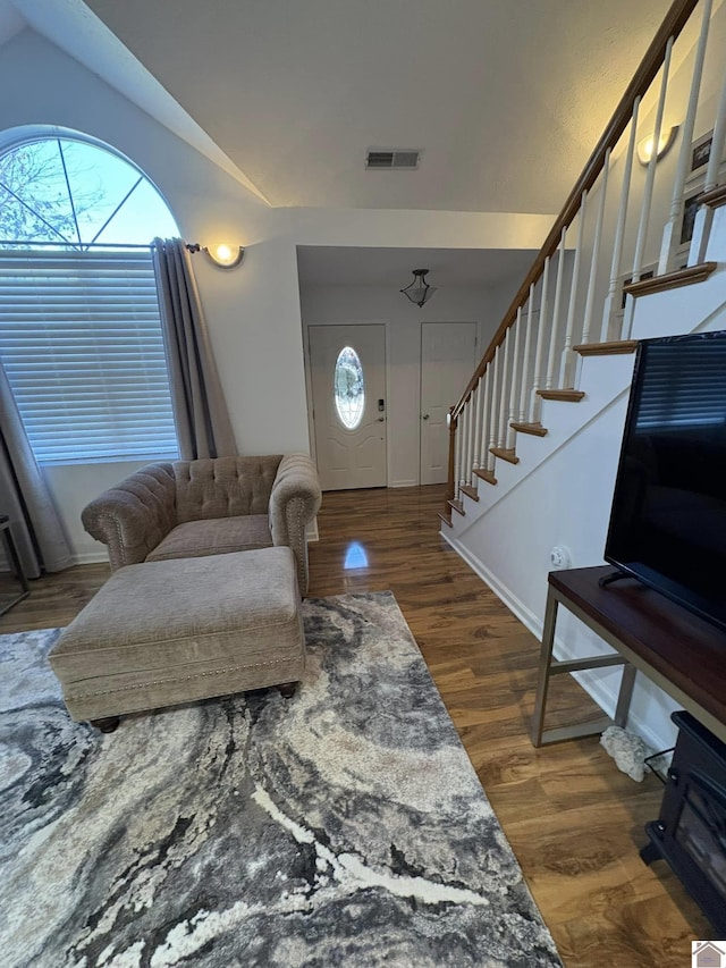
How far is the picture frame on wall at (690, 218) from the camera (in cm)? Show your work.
Opposite edges: (694, 193), (686, 243)
True span ≈ 26.7 cm
Span in the image = √((694 - 686)² + (243 - 193)²) = 51 px
Focal length ≈ 380 px
Depth = focal length × true span / span in the image = 380 × 26.7 / 51 = 198.9 cm
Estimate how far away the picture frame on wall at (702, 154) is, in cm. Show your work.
Opposite edges: (711, 131), (690, 177)
True span ≈ 26.9 cm
Span in the image = √((711 - 690)² + (177 - 131)²) = 51 px
Depth = focal length × true span / span in the image = 380 × 26.9 / 51 = 200.4 cm
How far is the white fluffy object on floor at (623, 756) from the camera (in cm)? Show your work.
Opposite edges: (603, 730), (645, 777)
True span ≈ 21.8 cm
Span in the image = √((645 - 603)² + (777 - 730)²) = 63 px
Depth = focal length × true span / span in the image = 380 × 21.8 / 63 = 131.5 cm
